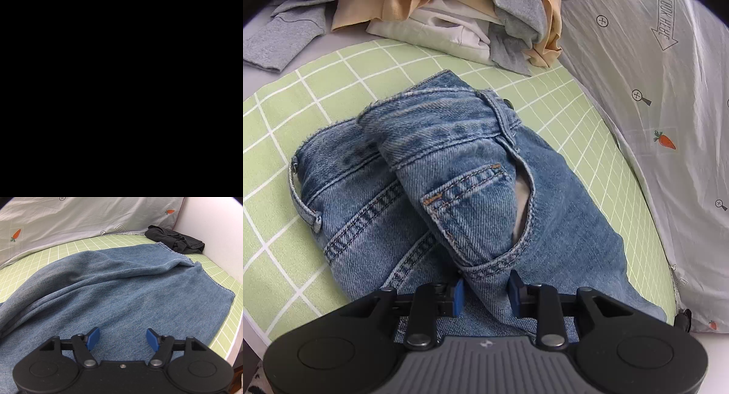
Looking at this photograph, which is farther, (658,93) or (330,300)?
(658,93)

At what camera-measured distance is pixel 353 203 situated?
11.3 cm

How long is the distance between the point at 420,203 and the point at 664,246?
76.3cm

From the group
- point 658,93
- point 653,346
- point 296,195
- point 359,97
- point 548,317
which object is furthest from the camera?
point 658,93

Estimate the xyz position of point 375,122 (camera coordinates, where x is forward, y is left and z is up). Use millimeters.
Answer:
(104, 59, 56)

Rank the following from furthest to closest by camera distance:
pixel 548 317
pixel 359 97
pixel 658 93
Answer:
pixel 658 93
pixel 359 97
pixel 548 317

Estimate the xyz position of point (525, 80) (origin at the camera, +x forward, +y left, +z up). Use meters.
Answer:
(0.291, -0.061, 0.221)

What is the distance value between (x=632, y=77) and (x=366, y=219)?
54.9cm

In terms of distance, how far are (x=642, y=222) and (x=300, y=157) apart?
1.996 ft

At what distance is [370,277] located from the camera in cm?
11.2

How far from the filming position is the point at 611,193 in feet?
1.195

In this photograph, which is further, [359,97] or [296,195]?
[359,97]

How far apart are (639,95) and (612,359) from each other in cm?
55.0

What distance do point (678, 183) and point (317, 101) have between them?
2.413 ft

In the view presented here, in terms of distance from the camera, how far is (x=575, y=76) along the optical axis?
16.16 inches

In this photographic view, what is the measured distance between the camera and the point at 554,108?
31.8 cm

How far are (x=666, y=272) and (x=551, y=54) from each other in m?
0.697

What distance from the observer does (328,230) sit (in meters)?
0.103

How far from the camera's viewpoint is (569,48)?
0.367 m

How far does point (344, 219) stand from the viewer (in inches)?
4.28

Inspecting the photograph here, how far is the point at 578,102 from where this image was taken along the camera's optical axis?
15.24 inches

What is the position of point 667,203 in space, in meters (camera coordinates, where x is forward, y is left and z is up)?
(0.503, -0.528, 0.067)

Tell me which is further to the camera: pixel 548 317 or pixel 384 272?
pixel 384 272
